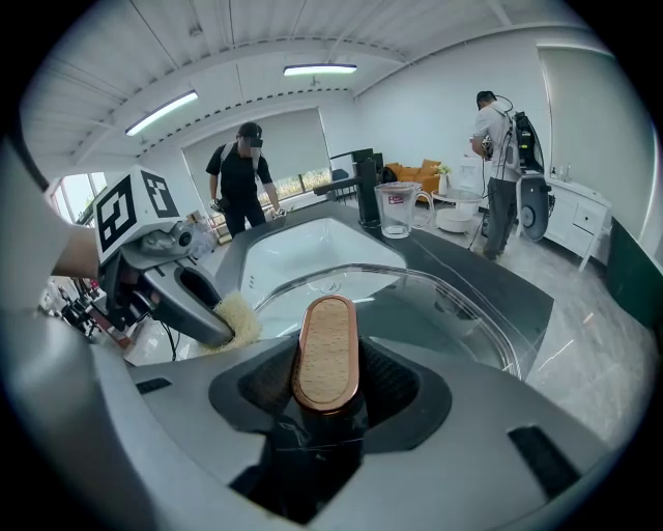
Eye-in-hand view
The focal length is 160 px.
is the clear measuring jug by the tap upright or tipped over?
The jug is standing upright.

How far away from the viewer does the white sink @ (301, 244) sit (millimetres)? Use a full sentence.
From the viewpoint of this photo, the white sink @ (301, 244) is 548 millimeters away.

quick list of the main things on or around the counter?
sink, tap, clear jug, clear glass bowl or lid, scrubber

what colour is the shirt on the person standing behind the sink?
black

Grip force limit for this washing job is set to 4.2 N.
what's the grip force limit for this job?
The grip force limit is 4.2 N.

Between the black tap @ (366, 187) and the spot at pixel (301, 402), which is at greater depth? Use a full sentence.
From the camera's viewpoint, the farther of the black tap @ (366, 187) and the spot at pixel (301, 402) is the black tap @ (366, 187).

